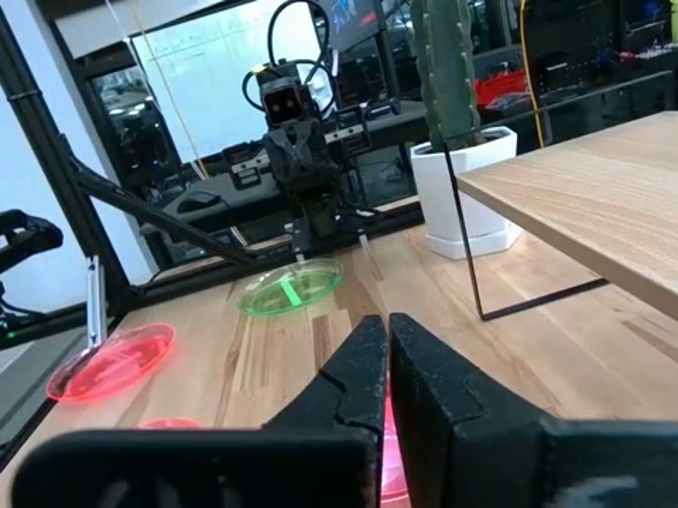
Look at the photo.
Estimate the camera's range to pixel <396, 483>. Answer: 300 millimetres.
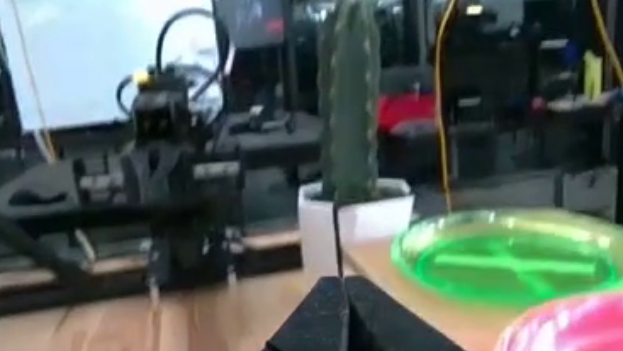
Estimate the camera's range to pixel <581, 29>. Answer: 4016 millimetres.
